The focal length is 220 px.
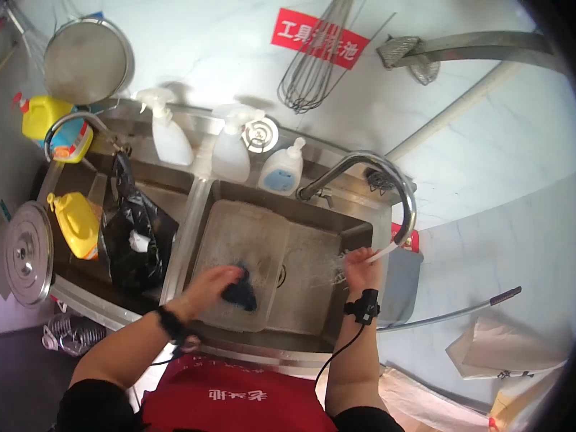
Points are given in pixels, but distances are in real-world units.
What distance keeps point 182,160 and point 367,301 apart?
22.38 inches

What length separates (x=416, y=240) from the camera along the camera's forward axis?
1077mm

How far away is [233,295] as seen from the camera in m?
0.684

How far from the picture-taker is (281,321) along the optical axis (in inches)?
29.85

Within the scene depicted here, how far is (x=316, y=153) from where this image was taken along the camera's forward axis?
58.5 centimetres

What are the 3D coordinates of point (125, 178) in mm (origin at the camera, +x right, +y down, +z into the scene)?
(-451, -110, 494)

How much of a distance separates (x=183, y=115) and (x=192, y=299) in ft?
1.499

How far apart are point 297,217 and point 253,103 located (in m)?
0.457

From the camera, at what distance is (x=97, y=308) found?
0.384 metres

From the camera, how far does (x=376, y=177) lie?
0.549 m

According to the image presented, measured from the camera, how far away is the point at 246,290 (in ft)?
2.272

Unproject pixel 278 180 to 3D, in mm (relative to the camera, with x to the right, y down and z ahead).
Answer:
(-22, -84, 523)

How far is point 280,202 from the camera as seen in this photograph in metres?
0.763

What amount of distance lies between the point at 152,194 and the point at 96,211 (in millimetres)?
288

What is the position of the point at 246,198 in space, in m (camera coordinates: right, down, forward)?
(-0.138, -0.059, 0.734)

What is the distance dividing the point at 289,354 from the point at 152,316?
377 millimetres

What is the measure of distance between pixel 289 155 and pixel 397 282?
0.835 m

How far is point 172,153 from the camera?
0.507 metres
